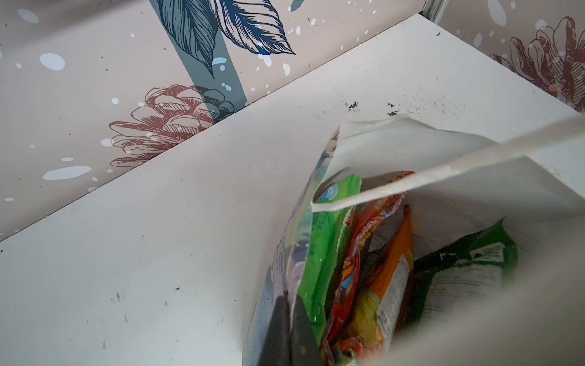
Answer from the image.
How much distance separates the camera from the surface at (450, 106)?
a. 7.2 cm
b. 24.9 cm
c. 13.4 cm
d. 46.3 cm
d. 46.3 cm
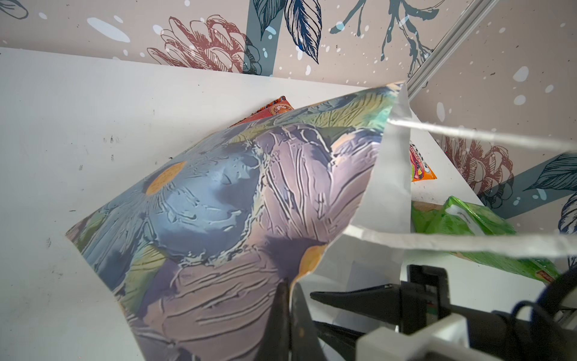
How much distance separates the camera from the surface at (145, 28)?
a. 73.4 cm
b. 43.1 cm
b. 43.1 cm
